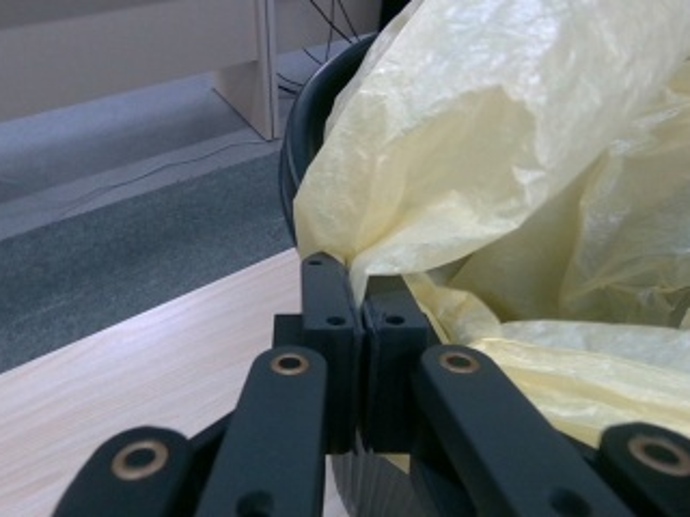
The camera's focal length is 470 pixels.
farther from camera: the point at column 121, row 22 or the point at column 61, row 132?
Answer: The point at column 61, row 132.
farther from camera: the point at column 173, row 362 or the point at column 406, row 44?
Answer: The point at column 173, row 362.
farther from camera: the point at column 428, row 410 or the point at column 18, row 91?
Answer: The point at column 18, row 91.
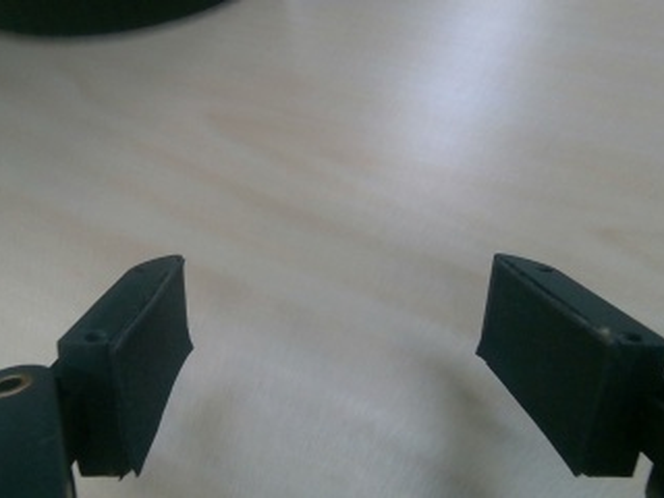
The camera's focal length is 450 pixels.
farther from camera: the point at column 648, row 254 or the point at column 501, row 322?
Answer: The point at column 648, row 254.
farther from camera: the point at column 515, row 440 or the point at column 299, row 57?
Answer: The point at column 299, row 57.
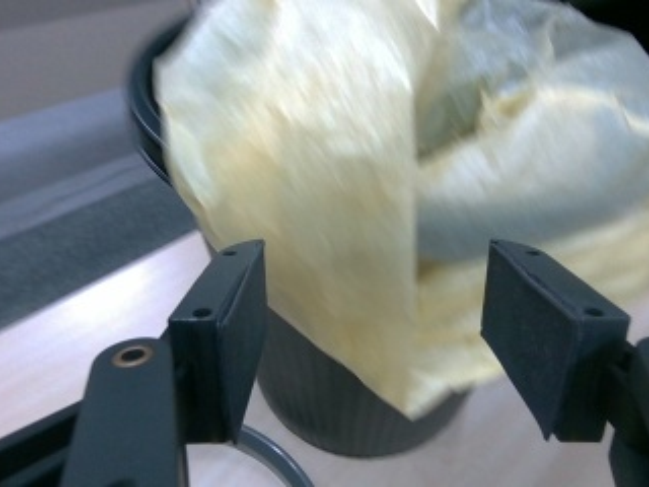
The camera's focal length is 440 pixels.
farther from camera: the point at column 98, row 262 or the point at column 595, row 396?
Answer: The point at column 98, row 262.
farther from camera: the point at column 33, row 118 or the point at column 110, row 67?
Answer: The point at column 33, row 118.
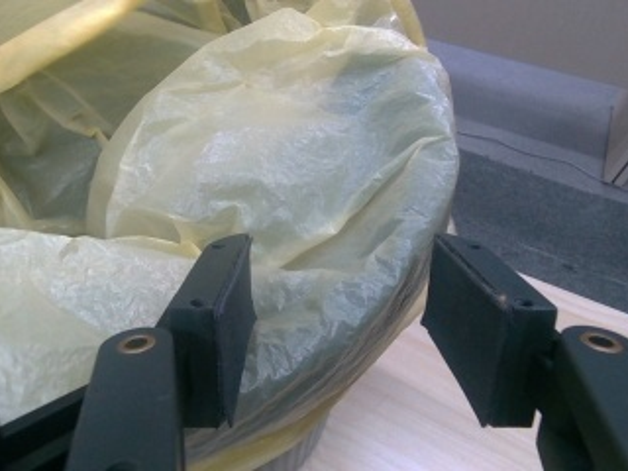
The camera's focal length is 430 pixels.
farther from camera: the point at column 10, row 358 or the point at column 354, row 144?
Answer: The point at column 354, row 144.
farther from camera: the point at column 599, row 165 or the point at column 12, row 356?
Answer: The point at column 599, row 165.
